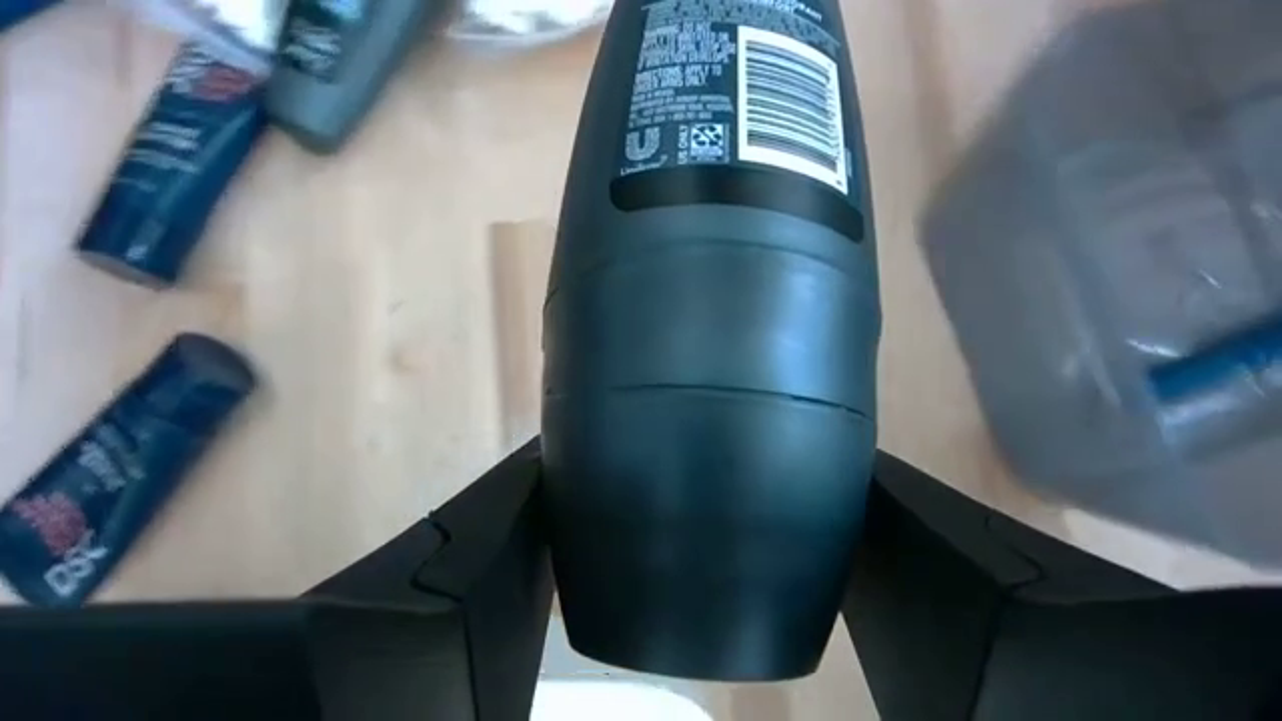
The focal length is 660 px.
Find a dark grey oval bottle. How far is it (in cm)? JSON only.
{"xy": [714, 311], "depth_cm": 7.2}
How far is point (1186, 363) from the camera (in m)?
0.23
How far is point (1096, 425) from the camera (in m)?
0.22
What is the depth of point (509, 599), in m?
0.07
